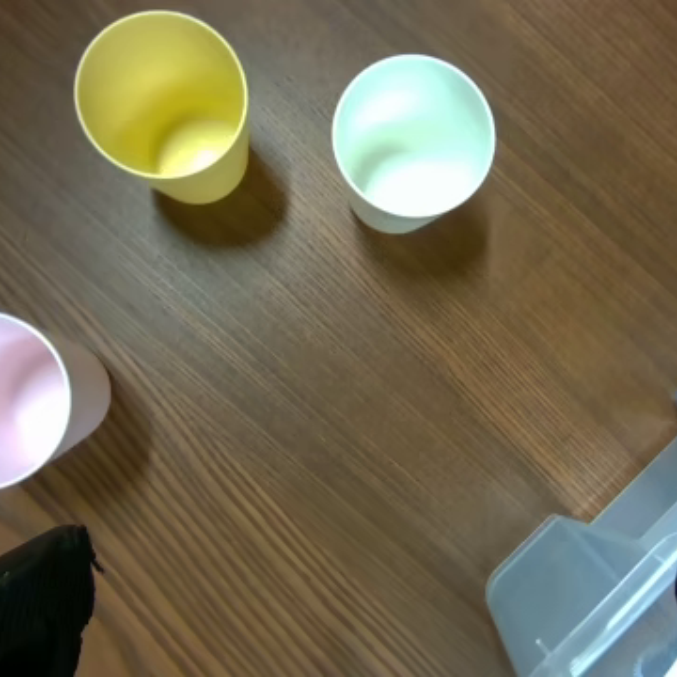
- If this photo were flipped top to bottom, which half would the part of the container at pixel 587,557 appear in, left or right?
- Right
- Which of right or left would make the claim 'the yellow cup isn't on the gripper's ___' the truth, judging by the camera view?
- Right
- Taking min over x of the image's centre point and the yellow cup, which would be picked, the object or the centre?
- The object
